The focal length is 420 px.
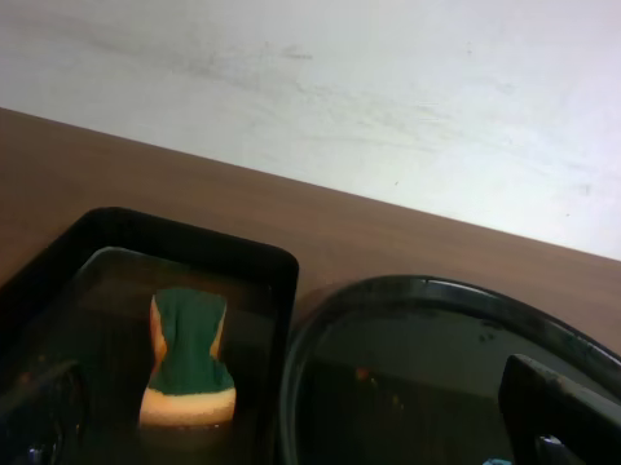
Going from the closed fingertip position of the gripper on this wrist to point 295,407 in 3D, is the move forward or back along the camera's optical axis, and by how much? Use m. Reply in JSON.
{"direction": "forward", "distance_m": 0.184}

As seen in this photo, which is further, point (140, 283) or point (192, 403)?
point (140, 283)

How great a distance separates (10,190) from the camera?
1.344 feet

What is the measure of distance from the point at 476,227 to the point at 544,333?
0.801ft

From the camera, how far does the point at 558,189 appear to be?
0.626m

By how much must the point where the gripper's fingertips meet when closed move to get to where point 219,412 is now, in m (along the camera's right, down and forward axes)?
(-0.051, 0.074, 0.154)

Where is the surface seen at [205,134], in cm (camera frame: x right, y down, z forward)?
(-15.3, -14.1, 60.2)

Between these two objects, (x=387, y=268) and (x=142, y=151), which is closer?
(x=387, y=268)

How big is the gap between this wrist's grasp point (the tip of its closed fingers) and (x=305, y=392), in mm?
214

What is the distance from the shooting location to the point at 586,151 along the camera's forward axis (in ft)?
1.954

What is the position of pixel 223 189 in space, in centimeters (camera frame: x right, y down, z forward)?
(-11.2, -5.5, 53.4)

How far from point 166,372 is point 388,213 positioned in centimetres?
42.1

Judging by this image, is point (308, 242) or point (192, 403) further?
point (308, 242)

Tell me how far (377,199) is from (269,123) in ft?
0.638

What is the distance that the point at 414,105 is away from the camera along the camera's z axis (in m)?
0.572

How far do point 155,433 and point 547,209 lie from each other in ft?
2.038

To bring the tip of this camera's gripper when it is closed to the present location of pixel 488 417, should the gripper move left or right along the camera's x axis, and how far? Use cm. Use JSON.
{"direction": "right", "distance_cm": 13.9}

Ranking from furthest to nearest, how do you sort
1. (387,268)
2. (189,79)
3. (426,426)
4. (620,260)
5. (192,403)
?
(620,260), (189,79), (387,268), (426,426), (192,403)

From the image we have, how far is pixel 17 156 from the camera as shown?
0.471 meters

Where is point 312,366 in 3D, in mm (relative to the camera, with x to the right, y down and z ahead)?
(1, 101, 316)

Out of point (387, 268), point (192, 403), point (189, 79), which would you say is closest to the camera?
point (192, 403)

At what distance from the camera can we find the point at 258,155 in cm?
61.5

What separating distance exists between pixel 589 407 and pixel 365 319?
1.015 ft

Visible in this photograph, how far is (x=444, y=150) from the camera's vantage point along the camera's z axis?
1.974 ft

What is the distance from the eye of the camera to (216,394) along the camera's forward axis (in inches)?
9.67

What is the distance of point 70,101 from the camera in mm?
585

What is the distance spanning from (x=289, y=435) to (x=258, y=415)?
3.0 cm
